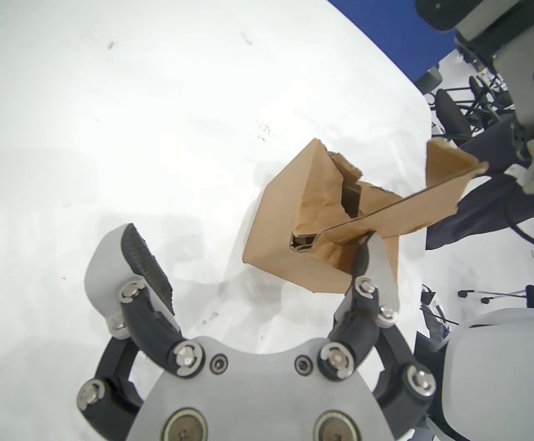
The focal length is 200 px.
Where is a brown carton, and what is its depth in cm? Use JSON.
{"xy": [316, 209], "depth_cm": 12.1}
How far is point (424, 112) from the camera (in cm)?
41.1
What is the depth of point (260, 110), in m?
0.226
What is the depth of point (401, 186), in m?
0.302
